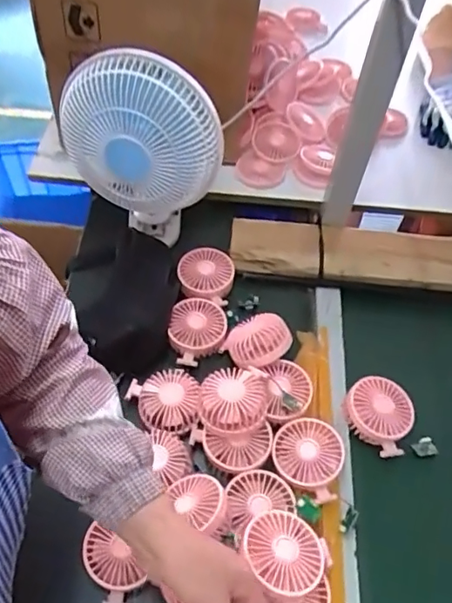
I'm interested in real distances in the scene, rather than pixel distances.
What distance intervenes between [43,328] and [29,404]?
0.06m

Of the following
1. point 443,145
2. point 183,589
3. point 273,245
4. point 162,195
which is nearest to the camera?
point 183,589

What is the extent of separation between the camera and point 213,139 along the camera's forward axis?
0.67 metres

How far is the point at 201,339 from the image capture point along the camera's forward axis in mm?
751

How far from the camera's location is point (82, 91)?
2.122 ft

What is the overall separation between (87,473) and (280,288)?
1.781 feet

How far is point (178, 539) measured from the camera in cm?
39.0

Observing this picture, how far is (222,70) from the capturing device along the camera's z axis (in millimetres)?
850

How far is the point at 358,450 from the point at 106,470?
0.43m

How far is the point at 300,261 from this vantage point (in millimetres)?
839

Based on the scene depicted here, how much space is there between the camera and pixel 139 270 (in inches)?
32.14

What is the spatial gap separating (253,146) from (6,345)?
731 mm

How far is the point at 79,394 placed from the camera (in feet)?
1.37

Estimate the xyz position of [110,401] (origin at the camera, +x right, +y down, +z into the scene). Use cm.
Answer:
(-9.8, 8.4, 42.7)

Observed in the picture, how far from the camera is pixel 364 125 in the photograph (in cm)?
82.9

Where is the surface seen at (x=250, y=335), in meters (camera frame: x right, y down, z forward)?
(0.034, 0.049, 0.728)

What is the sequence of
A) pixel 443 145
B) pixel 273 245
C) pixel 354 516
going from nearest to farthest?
pixel 354 516 → pixel 273 245 → pixel 443 145

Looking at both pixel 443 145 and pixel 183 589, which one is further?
pixel 443 145

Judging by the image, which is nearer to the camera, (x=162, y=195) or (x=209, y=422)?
(x=209, y=422)

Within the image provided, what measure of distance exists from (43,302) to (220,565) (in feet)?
0.81

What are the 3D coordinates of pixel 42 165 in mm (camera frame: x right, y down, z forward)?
(-344, -253, 966)

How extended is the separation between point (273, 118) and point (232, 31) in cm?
26.8

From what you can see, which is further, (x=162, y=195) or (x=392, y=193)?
(x=392, y=193)
